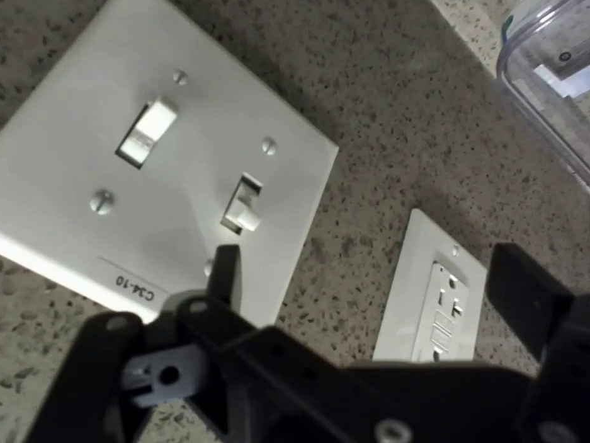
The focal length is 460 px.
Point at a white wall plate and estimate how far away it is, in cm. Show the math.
Pixel: (126, 256)
Endpoints: (31, 94), (281, 300)
Apparent size = sqrt((281 - 31)^2 + (300 - 94)^2) = 324 px
Physical size ≈ 11.6 cm
Depth = focal length * physical size / apparent size = 460 * 11.6 / 324 = 16.5 cm
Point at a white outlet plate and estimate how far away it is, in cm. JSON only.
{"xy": [439, 275], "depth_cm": 24.7}
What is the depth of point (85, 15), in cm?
16.5
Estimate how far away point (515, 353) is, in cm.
29.0
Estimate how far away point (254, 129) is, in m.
0.20
